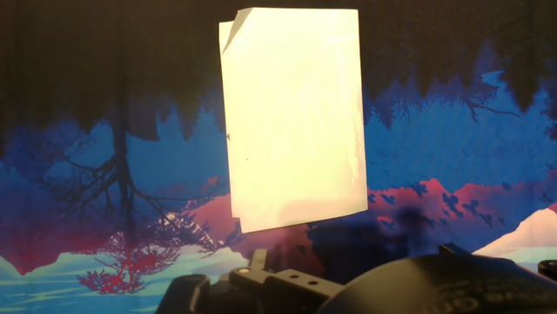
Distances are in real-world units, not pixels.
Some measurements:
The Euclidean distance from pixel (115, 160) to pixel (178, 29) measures 0.156 m.
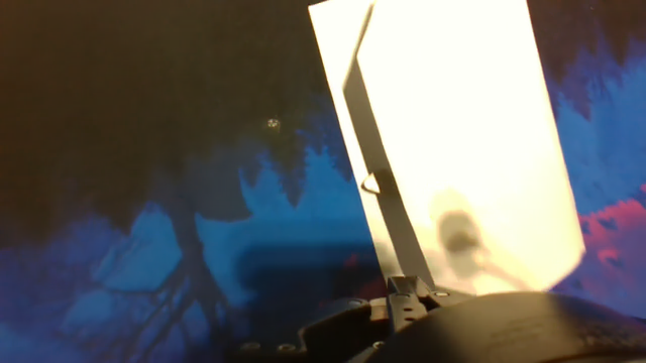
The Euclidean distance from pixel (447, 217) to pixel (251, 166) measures 0.127 m.
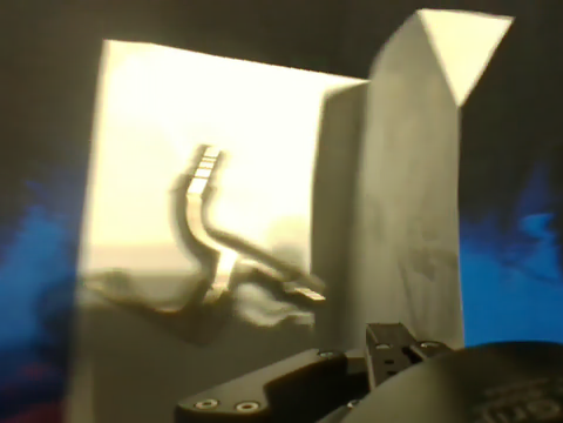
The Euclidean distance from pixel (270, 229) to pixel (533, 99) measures 0.207 m.
